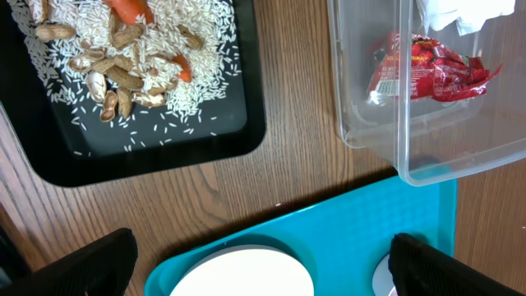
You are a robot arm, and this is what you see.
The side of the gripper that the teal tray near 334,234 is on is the right.
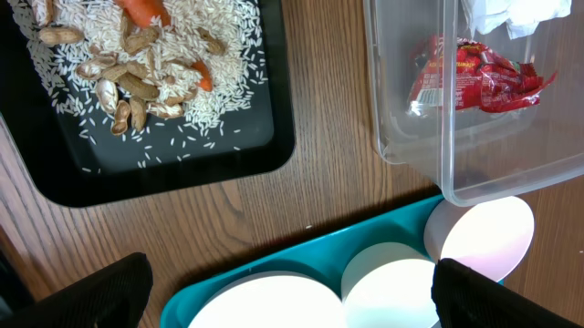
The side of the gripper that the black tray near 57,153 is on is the left.
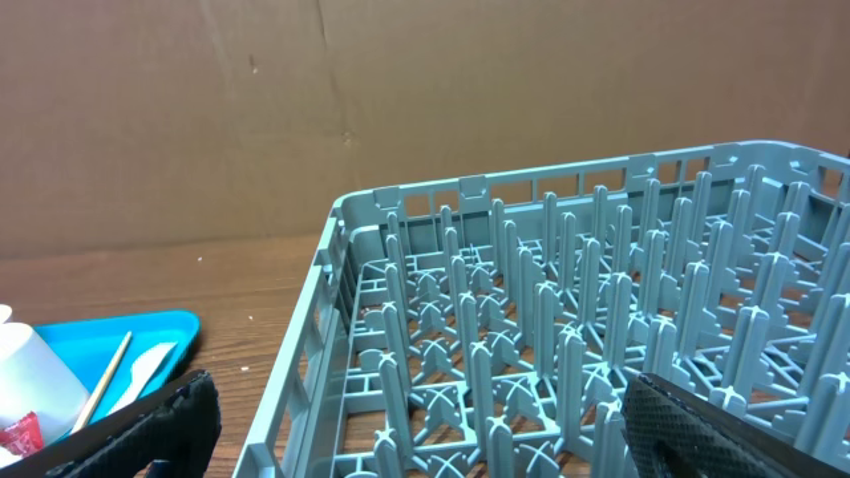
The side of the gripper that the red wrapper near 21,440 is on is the left.
